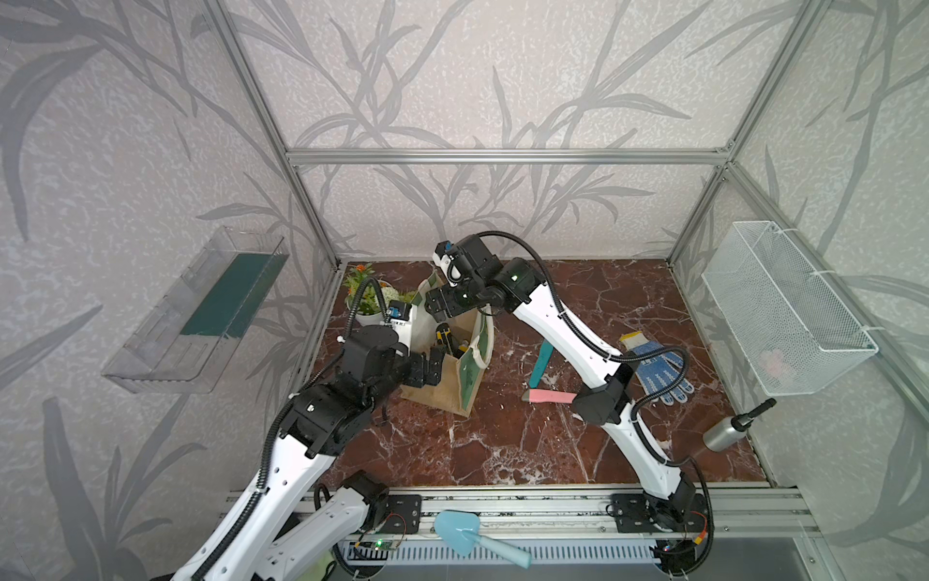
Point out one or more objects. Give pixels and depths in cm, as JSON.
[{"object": "yellow black utility knife", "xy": [443, 332], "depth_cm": 99.0}, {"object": "aluminium base rail", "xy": [389, 512], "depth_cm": 74.6}, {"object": "white wire mesh basket", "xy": [813, 344], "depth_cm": 60.4}]
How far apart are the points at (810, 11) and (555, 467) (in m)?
1.085
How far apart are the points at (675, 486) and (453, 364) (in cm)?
46.5
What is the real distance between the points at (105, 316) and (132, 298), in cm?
5.2
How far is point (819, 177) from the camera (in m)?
0.732
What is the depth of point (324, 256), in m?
1.211
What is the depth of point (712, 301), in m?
0.874
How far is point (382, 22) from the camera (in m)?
0.753
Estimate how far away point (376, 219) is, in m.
1.141
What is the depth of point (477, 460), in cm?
82.5
